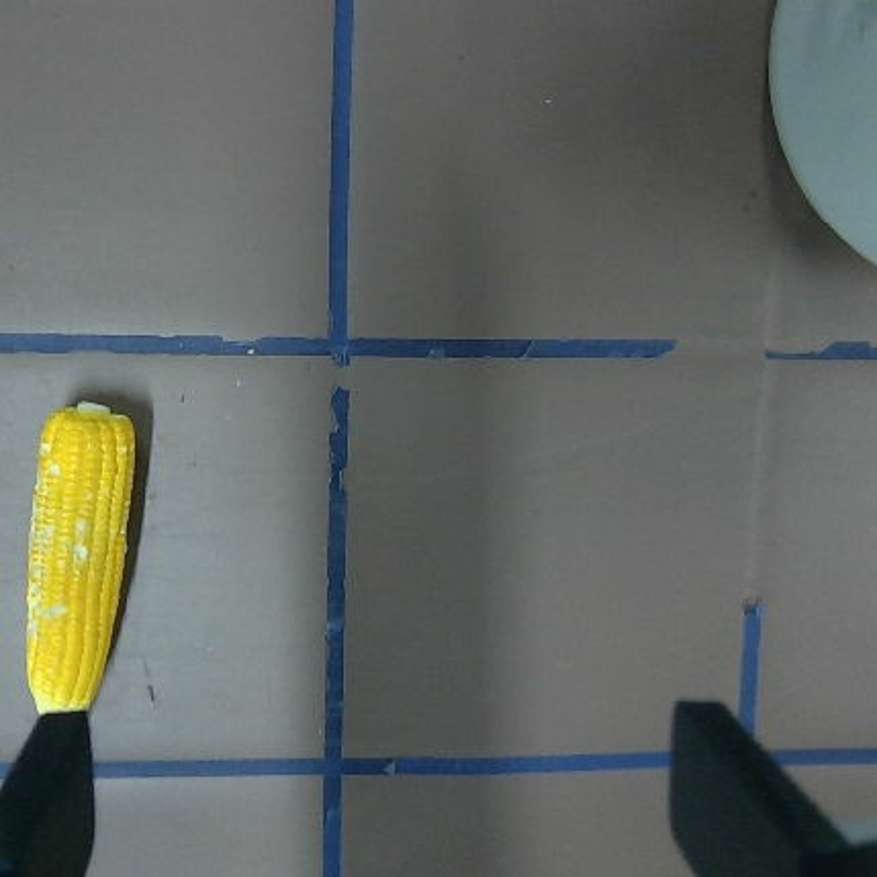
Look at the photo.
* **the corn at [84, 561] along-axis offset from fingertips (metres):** 0.303
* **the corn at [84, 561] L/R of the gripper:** left
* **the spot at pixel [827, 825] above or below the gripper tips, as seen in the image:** below
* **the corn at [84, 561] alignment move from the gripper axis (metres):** left: 0.121, then down: 0.062
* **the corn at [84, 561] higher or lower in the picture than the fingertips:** higher
